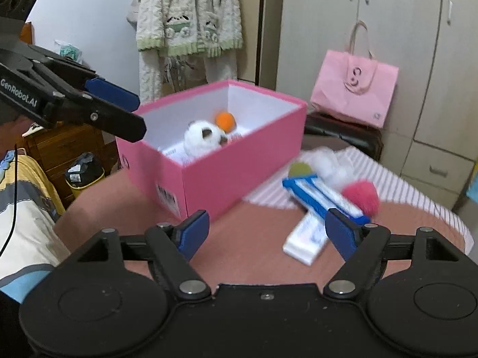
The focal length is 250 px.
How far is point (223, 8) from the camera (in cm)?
111.4
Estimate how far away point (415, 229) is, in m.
0.345
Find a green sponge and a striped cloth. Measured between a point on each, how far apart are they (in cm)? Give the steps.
Green sponge: pixel (299, 169), depth: about 41.0 cm
Striped cloth: pixel (394, 189), depth: about 43.1 cm
Offset in the image plane: about 19.0 cm
Depth offset = 43.1 - 41.0 = 2.1 cm
Straight-line distance = sqrt(offset in the image plane^2 + depth offset^2) = sqrt(19.0^2 + 2.1^2) = 19.1 cm
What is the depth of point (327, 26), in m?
0.973
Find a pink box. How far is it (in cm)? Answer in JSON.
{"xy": [185, 184], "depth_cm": 26.9}
